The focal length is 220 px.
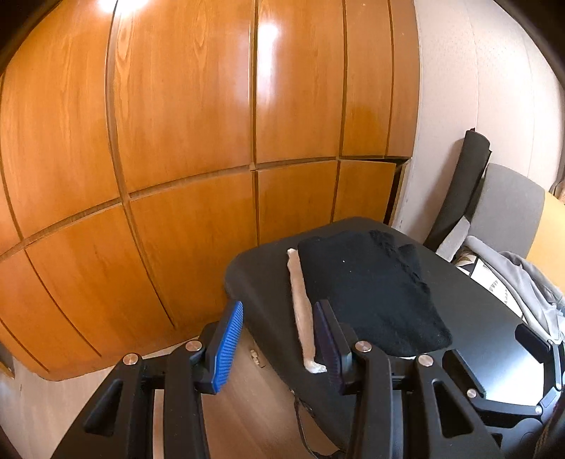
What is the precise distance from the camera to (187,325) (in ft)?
2.898

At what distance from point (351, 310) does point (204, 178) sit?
538mm

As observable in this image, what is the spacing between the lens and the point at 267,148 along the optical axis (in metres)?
0.658

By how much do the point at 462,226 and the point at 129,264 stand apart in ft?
4.769

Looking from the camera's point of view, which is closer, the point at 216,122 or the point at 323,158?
the point at 216,122

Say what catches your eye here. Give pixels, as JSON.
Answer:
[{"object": "black table", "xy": [476, 310]}, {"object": "black garment", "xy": [371, 290]}]

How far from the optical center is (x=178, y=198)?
0.598 meters

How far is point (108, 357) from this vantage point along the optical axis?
718mm

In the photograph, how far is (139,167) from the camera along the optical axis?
0.486 metres

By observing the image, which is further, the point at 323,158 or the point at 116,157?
the point at 323,158

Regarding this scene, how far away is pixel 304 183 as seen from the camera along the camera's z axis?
2.676 feet

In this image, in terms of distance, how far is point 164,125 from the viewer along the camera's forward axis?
0.465 m

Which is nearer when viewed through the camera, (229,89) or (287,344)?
(287,344)

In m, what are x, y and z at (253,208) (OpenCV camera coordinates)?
(-0.086, -0.132, 0.765)

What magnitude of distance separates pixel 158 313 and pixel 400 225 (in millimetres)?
1659

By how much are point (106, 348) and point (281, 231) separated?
3.248 ft

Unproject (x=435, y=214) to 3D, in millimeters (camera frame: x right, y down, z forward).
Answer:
(1070, -210, 1173)

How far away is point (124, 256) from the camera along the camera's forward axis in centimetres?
58.3
